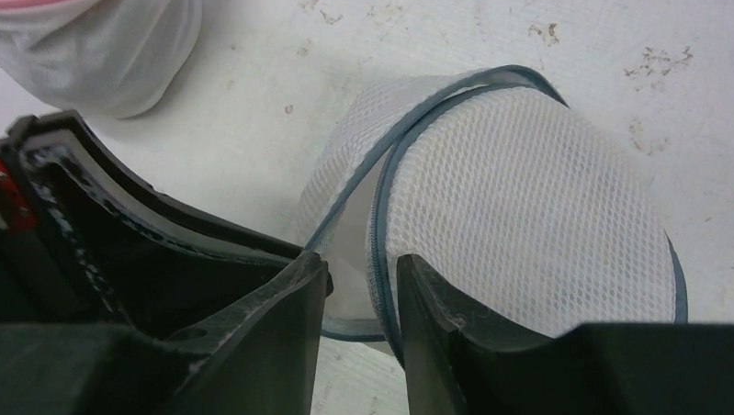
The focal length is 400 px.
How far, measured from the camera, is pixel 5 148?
3.86 inches

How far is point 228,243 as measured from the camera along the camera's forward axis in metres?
0.159

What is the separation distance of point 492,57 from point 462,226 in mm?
172

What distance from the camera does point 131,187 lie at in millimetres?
149

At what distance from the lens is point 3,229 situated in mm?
101

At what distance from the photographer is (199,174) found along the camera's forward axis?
1.032ft

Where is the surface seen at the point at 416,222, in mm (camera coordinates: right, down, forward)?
(18, 5, 144)

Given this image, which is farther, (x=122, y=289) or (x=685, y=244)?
(x=685, y=244)

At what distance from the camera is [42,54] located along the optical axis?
0.252 meters

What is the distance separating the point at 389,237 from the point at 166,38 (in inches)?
10.06

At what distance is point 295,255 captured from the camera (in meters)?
0.191

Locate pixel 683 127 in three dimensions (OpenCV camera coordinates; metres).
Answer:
(0.190, -0.048, 0.236)

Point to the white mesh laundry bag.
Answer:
(524, 212)

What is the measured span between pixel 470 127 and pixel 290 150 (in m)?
0.176

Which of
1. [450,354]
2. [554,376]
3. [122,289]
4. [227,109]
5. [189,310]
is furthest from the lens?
[227,109]

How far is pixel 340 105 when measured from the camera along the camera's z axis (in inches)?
11.52

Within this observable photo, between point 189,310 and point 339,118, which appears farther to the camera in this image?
point 339,118

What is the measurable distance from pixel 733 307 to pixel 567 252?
153mm
